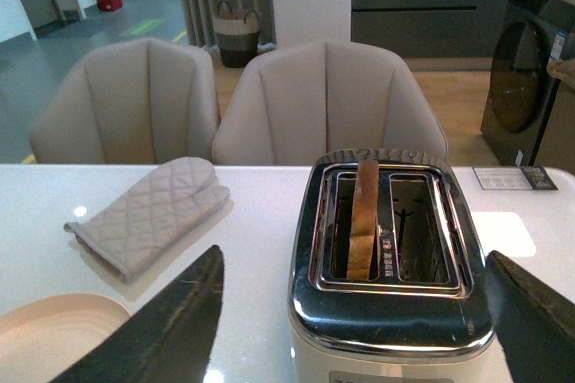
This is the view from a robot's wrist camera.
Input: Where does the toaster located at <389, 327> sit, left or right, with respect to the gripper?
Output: Right, I think.
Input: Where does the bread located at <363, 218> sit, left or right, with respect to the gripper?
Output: Right, I think.
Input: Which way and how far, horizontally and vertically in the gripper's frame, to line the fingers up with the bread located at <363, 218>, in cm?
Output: Move 2.5cm to the right and 11.7cm down.
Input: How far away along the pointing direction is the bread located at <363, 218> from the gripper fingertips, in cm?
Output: 17.5cm.
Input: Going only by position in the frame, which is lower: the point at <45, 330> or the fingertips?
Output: The point at <45, 330> is lower in the frame.
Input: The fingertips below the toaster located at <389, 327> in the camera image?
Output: No.
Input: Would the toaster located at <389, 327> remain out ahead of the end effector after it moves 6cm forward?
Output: yes
